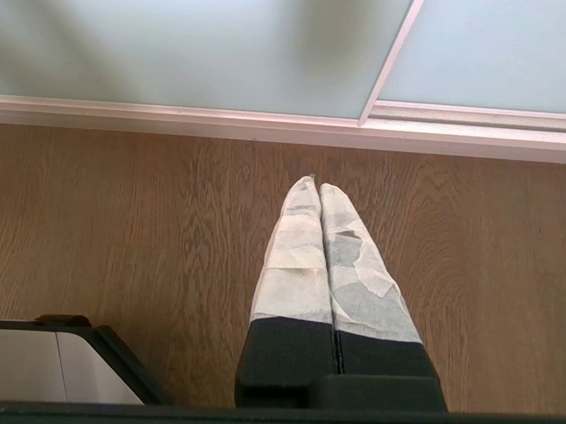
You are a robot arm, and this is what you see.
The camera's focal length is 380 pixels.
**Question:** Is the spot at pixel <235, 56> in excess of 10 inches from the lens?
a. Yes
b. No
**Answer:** a

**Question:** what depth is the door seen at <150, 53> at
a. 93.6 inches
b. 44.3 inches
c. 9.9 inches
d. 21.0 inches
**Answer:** d

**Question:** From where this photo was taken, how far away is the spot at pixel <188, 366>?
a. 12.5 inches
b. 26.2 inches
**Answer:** b

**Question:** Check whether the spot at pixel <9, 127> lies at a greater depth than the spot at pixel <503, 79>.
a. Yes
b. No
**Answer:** a

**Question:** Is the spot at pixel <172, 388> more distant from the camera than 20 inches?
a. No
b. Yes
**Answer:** b

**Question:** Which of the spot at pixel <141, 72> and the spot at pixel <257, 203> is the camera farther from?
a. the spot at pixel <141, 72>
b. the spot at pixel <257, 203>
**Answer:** b

